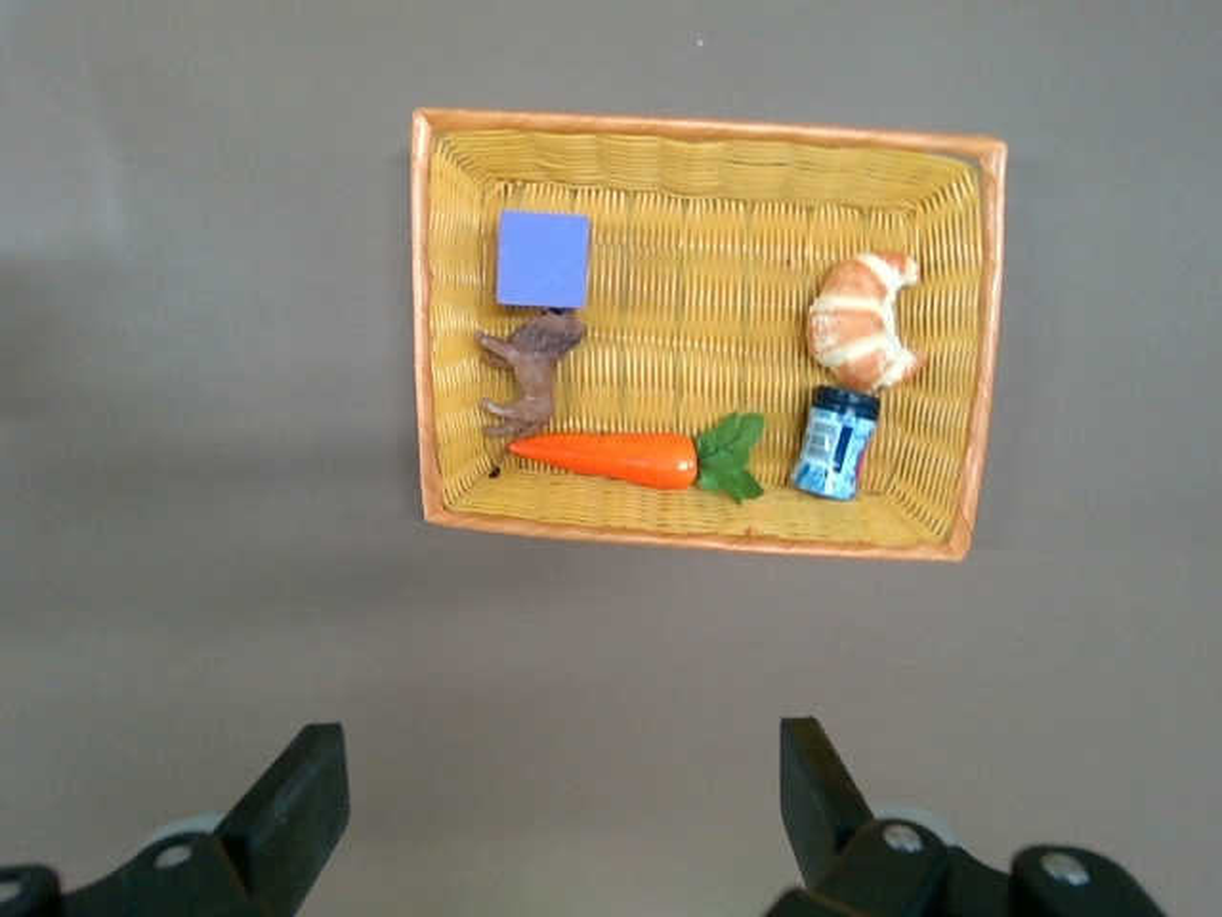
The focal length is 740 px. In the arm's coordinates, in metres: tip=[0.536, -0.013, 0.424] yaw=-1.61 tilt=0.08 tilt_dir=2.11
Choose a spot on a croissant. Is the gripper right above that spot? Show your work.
Croissant: pixel (850, 319)
Where the gripper would land: (628, 458)
Error right in the image ~ 0.156 m
Error up in the image ~ 0.099 m
Image right, in the arm's axes = (cos(yaw), sin(yaw)) = (cos(-1.61), sin(-1.61)) = (-0.039, -0.999)
Image up, in the arm's axes = (-sin(yaw), cos(yaw)) = (0.999, -0.039)
Move = error right * image right + error up * image up = 0.156 * (-0.039, -0.999) + 0.099 * (0.999, -0.039) = (0.093, -0.160) m
Target = tip + move = (0.536, -0.013) + (0.093, -0.160) = (0.629, -0.173) m
Distance to move = sqrt(0.093**2 + (-0.160)**2) = 0.185 m
Lined up (within 0.02 m)? 0.185 >= 0.02, so no
